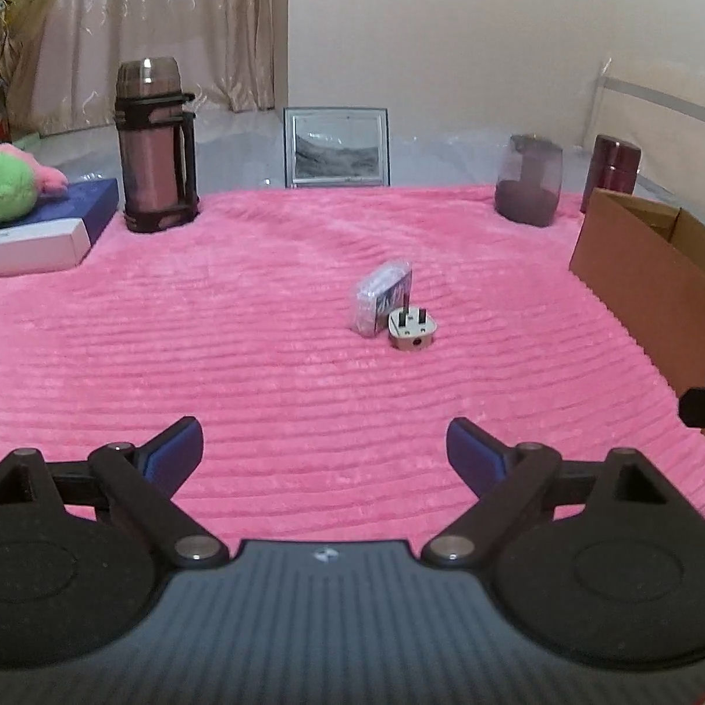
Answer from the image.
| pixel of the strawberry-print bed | Not in view |
| pink thermos (x, y) | (157,147) |
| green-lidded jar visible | No |
| blue-and-white box (x, y) | (11,240) |
| maroon canister in view | Yes |
